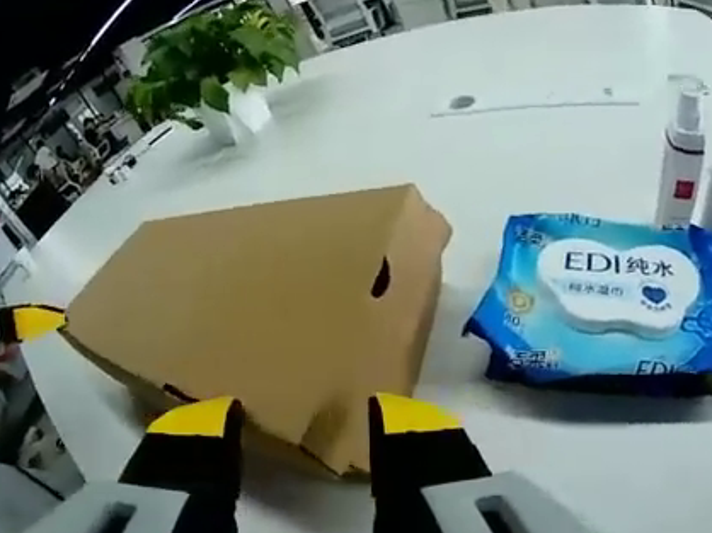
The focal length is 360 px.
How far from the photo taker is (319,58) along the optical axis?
100.3cm

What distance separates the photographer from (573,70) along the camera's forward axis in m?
0.40

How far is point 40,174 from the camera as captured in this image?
3.73 meters

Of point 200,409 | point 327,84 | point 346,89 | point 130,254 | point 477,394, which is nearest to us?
point 200,409

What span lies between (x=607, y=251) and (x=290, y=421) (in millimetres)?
198

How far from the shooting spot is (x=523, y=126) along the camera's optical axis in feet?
1.17

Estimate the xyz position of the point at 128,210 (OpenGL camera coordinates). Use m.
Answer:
(-0.536, 0.129, -0.724)

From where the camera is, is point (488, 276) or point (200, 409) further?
point (488, 276)

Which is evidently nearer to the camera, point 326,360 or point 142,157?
point 326,360

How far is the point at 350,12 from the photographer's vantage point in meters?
2.56

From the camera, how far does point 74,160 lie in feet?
13.57

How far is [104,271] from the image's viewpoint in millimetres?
275

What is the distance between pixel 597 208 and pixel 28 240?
2394 millimetres

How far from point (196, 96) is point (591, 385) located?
0.70 meters

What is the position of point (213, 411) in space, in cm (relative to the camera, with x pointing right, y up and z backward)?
(-4.0, -4.4, -9.4)

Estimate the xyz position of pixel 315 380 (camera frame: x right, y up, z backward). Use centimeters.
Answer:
(-1.4, -4.1, -12.5)

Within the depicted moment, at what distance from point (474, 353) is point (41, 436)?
7.431ft

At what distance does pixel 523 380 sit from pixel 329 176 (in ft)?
1.10

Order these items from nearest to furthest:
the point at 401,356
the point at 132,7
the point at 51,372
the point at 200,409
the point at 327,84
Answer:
1. the point at 200,409
2. the point at 401,356
3. the point at 51,372
4. the point at 327,84
5. the point at 132,7

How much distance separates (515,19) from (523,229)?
0.75m

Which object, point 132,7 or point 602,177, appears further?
point 132,7

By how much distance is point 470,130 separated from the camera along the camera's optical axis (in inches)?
15.36

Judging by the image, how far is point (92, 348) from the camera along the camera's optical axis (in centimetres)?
19.7
